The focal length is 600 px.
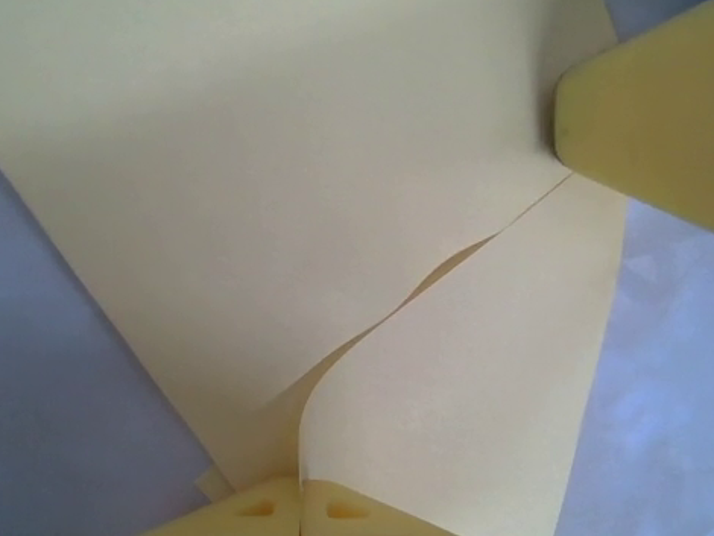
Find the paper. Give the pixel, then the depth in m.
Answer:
[277,151], 0.086 m

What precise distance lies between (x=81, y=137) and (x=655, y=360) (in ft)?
0.36

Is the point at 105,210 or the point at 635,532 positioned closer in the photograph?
the point at 105,210

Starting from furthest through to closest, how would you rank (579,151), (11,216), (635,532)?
(635,532) → (579,151) → (11,216)

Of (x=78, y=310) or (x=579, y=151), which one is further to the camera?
(x=579, y=151)

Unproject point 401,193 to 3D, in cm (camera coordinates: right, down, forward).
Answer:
(0.7, -1.1, 9.5)

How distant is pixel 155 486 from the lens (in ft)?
0.27

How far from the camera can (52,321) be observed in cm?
7.5

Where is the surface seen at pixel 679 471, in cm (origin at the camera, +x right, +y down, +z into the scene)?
(6.7, 4.2, 12.8)

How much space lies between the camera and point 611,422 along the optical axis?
11.9cm

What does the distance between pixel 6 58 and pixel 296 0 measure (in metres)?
0.04

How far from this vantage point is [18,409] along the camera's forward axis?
0.07m

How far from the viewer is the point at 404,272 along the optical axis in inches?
3.79

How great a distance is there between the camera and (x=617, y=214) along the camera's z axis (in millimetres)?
114

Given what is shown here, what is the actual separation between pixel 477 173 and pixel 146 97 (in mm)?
53

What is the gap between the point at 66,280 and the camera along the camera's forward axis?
0.07 meters

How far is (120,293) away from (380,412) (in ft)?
0.15

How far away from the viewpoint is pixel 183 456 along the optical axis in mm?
84
